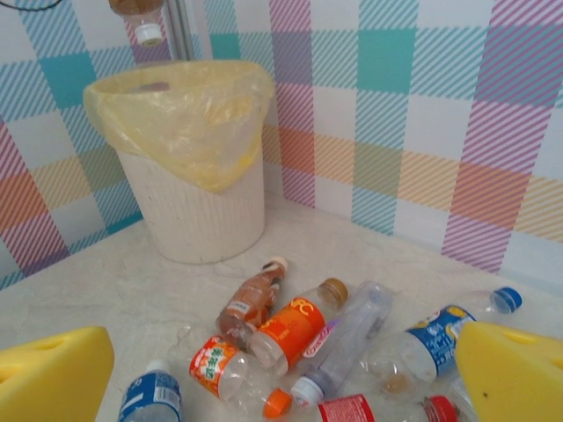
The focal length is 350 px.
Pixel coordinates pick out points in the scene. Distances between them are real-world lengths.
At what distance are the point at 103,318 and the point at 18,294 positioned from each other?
7.27 inches

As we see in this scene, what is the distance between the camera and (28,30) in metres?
0.565

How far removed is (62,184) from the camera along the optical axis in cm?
67.2

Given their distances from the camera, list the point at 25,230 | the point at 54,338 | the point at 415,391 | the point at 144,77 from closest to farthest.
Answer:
1. the point at 54,338
2. the point at 415,391
3. the point at 144,77
4. the point at 25,230

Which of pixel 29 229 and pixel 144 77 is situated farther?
pixel 29 229

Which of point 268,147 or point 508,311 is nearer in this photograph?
point 508,311

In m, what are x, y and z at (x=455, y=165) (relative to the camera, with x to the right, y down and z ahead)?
(0.263, -0.069, 0.509)

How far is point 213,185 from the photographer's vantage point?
1.682 ft

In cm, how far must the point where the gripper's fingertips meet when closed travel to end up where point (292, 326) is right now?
32.5

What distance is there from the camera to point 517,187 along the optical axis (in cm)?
46.6

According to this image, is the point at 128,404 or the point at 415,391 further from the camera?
the point at 415,391

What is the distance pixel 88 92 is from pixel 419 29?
0.464 m

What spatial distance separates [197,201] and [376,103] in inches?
12.64

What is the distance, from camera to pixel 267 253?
61.8 cm

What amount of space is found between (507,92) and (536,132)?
6.1cm

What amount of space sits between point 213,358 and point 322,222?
37.6cm

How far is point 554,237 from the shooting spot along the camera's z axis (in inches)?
18.20

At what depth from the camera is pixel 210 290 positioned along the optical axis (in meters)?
0.549

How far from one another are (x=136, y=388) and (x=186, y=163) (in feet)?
0.911

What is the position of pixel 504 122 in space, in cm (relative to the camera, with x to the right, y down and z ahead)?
(29.4, -11.6, 44.3)

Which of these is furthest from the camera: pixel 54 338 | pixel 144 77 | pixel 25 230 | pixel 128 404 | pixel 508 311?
pixel 25 230

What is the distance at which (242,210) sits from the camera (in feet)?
1.914

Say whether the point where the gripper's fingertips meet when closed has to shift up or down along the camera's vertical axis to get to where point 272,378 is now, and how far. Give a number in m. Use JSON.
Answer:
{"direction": "down", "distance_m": 0.147}

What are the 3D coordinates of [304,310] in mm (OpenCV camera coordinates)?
(34, 121, 423)

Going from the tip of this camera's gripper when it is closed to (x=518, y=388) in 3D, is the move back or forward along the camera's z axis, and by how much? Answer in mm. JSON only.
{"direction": "back", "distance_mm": 22}

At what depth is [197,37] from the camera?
0.746 m

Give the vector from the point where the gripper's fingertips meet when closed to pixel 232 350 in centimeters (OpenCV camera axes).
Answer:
(-5.1, 11.9, 29.2)
